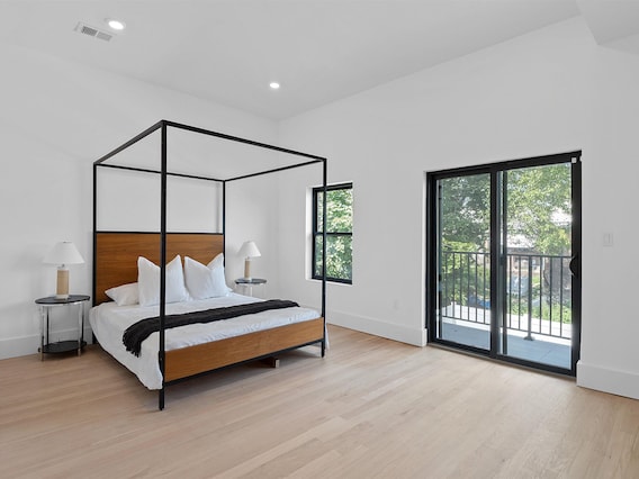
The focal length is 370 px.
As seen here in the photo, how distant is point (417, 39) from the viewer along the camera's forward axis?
328cm

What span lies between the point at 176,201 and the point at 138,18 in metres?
2.04

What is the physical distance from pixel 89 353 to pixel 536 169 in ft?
14.9

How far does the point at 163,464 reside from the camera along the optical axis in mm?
1917

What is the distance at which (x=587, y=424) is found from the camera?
2.25 meters

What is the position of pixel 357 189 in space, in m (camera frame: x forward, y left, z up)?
(4.56, -0.47, 0.62)

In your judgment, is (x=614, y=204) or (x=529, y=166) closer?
(x=614, y=204)

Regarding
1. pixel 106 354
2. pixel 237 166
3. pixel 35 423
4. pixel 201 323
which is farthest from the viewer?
pixel 237 166

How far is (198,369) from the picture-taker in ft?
8.89

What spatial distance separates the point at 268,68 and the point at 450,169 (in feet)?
7.16

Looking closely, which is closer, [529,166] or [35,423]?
[35,423]

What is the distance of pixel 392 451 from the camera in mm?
2012

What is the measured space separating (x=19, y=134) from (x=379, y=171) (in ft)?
11.9

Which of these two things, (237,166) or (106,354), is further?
(237,166)

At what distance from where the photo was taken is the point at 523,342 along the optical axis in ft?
11.1

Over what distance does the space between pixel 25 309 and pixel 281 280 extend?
301 cm

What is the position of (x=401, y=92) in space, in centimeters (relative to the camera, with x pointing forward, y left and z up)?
(407, -91, 164)

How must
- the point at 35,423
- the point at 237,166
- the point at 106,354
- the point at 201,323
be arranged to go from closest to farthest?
the point at 35,423, the point at 201,323, the point at 106,354, the point at 237,166

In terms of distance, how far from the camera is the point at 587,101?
2805mm

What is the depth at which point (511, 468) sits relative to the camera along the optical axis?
1844 millimetres

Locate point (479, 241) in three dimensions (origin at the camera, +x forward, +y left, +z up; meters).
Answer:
(3.61, -1.60, -0.02)

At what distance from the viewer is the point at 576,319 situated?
2.97m

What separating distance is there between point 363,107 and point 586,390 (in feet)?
11.8
